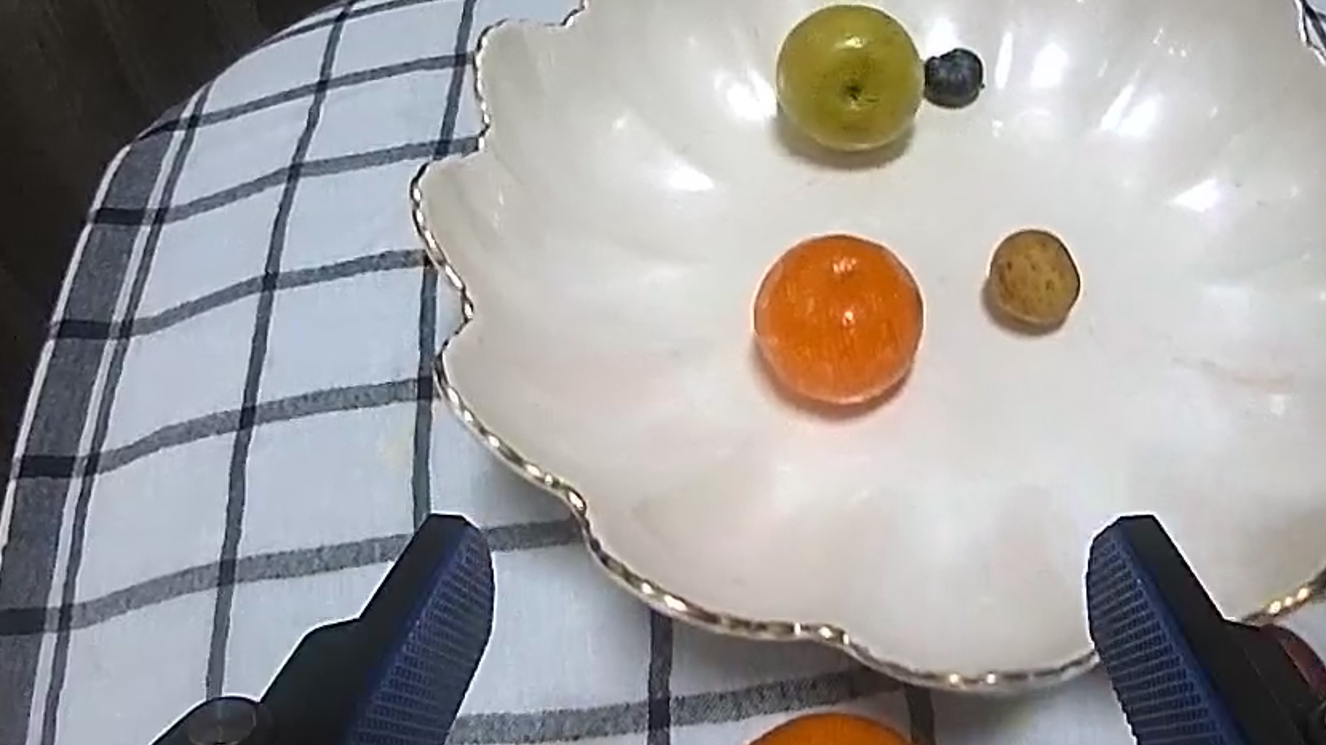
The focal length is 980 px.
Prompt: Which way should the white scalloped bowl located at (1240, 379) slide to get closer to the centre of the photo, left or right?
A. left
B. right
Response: A.

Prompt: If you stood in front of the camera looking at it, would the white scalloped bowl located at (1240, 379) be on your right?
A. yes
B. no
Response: B.

